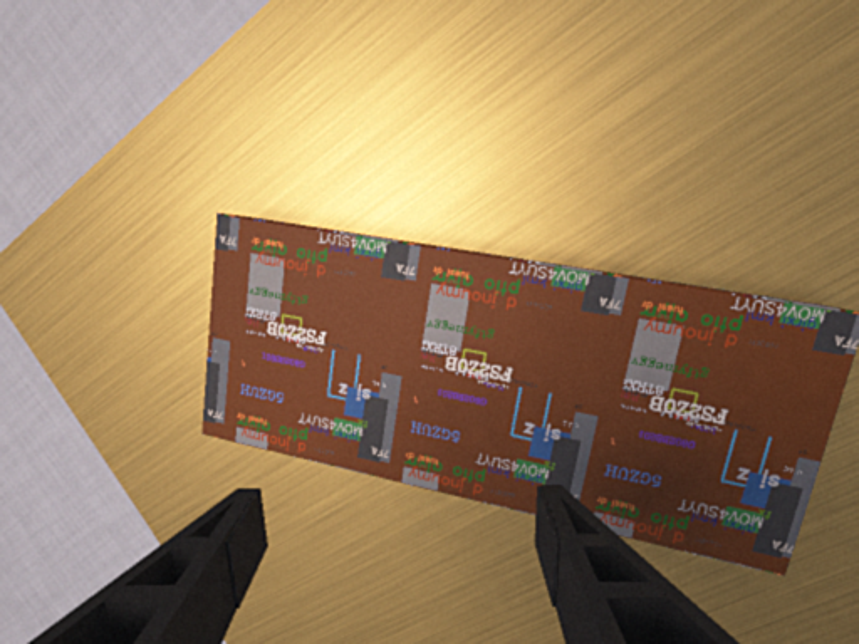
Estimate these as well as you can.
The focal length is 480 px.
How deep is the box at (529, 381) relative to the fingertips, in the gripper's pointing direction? About 2.2 in, forward only.
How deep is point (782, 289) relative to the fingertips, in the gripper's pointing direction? About 2.6 in, forward only.
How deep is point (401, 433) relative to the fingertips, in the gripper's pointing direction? About 2.4 in, forward only.
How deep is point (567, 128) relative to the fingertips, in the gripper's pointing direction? About 3.4 in, forward only.
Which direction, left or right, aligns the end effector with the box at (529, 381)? That's right.
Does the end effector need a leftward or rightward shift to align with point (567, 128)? I'm going with right.
